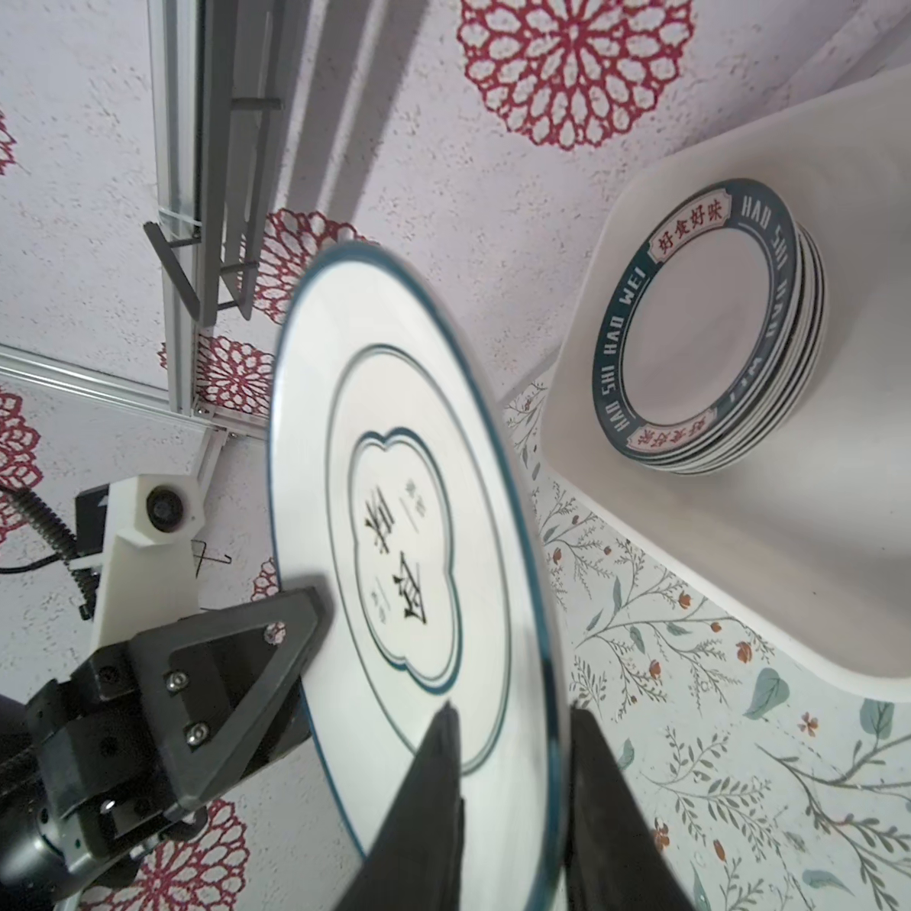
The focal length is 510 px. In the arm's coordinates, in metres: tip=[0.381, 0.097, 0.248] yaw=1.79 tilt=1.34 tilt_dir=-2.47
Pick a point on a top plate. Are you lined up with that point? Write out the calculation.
Top plate: pixel (400, 513)
Going straight down, the gripper lands at: (517, 741)
Offset right in the image ≈ -0.039 m
Offset up in the image ≈ 0.058 m
Image right, in the arm's axes = (cos(yaw), sin(yaw)) = (cos(1.79), sin(1.79)) = (-0.217, 0.976)
Image up, in the arm's axes = (-sin(yaw), cos(yaw)) = (-0.976, -0.217)
Move = offset right * image right + offset up * image up = -0.039 * (-0.217, 0.976) + 0.058 * (-0.976, -0.217) = (-0.048, -0.051) m
Goal = tip + move = (0.381, 0.097) + (-0.048, -0.051) = (0.333, 0.046) m
Length of the move = sqrt((-0.048)^2 + (-0.051)^2) = 0.070 m
Lined up (within 0.02 m)? 0.070 >= 0.02, so no
